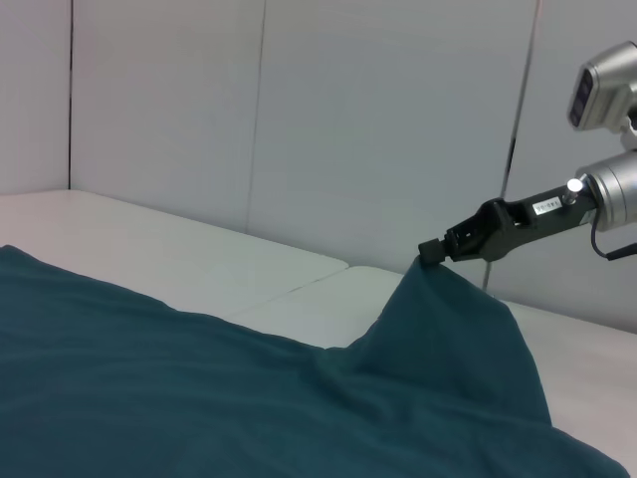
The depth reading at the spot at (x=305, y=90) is 34.9 inches.
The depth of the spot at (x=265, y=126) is 36.5 inches.
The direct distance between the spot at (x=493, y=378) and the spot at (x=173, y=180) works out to 27.4 inches.
